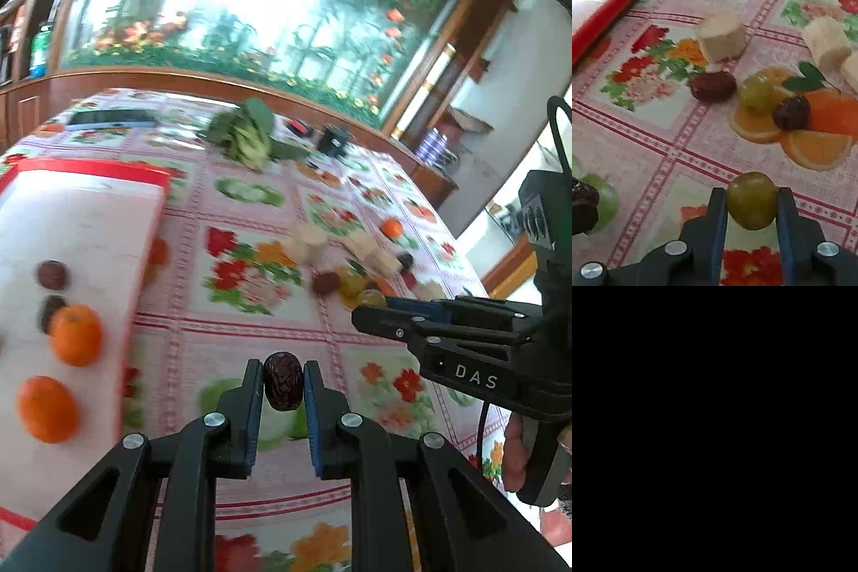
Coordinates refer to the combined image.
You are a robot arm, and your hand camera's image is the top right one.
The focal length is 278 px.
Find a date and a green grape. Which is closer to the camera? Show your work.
Date: at (713, 86), depth ≈ 18.2 cm
Green grape: at (751, 200), depth ≈ 10.9 cm
Comparison: 10.9 < 18.2
Closer: green grape
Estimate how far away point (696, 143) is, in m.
0.18
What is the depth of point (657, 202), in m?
0.16
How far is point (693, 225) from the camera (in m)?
0.09
